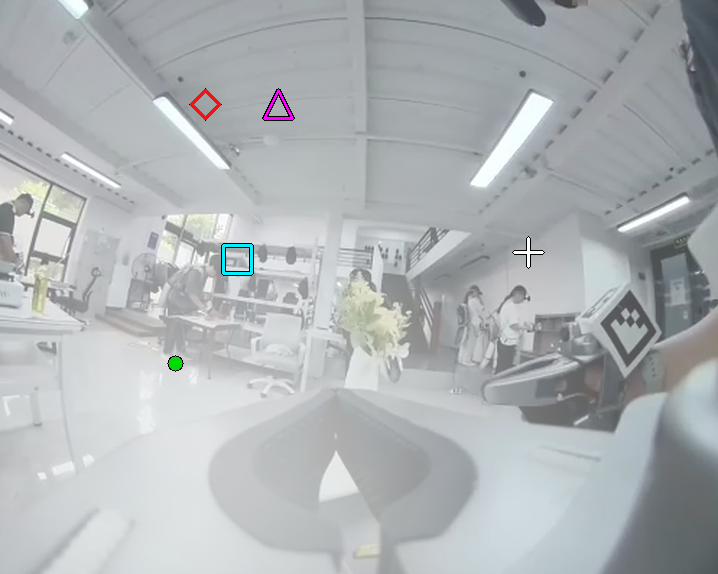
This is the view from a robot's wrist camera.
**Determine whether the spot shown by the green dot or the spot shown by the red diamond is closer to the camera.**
spot shown by the red diamond

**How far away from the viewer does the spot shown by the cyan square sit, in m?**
3.13

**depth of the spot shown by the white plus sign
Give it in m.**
4.11

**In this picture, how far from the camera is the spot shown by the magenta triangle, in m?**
1.78

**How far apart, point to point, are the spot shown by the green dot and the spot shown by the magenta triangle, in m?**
3.36

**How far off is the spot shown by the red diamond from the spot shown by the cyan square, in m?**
2.21

